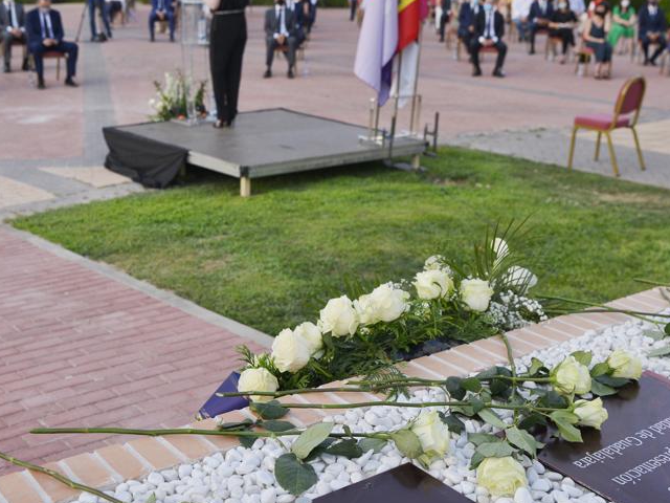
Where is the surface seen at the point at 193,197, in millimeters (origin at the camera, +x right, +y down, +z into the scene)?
(-1333, -508, 8462)

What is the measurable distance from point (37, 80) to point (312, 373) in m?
13.7

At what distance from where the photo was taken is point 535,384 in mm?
3794

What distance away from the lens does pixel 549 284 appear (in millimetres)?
6062

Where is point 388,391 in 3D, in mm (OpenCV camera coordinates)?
(221, 572, 3698)

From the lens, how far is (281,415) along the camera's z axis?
3.42 metres

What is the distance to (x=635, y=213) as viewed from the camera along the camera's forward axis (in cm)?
815

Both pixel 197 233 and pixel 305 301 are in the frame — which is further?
pixel 197 233

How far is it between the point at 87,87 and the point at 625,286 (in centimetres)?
1194

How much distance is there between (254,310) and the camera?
18.4 feet

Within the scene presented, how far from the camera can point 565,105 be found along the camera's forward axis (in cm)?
1509

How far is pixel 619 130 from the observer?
42.3ft

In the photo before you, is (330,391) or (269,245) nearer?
(330,391)

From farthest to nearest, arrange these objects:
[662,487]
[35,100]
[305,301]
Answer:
[35,100] → [305,301] → [662,487]

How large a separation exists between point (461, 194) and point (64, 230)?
362 centimetres

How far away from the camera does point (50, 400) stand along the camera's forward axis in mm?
4431

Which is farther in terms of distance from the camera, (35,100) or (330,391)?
(35,100)

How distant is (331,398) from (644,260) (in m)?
3.82

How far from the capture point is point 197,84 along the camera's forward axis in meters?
10.8

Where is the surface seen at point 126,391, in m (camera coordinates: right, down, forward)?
(-1.05, 0.70, 4.54)

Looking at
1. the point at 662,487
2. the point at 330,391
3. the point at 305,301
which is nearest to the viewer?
the point at 662,487

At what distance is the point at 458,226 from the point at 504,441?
4288 millimetres

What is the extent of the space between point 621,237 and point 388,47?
110 inches
